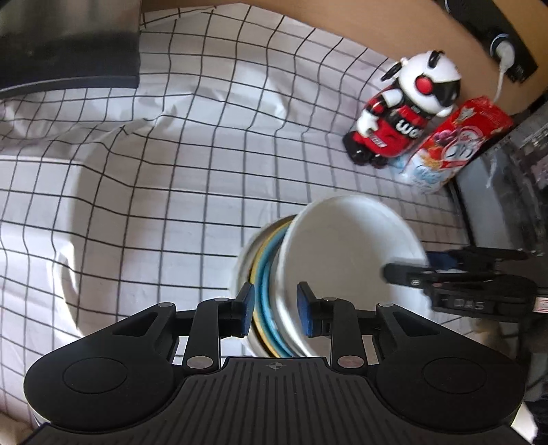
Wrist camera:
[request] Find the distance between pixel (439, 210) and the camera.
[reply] Roughly 474 millimetres
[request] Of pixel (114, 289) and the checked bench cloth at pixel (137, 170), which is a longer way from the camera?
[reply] The checked bench cloth at pixel (137, 170)
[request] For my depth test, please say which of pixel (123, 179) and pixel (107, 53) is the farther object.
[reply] Pixel (123, 179)
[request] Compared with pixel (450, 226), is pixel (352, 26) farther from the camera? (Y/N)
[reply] N
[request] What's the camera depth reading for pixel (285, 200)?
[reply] Roughly 350 millimetres
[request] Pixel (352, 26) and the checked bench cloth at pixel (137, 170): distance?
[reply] Roughly 367 millimetres
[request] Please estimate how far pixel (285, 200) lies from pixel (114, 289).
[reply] Roughly 246 millimetres
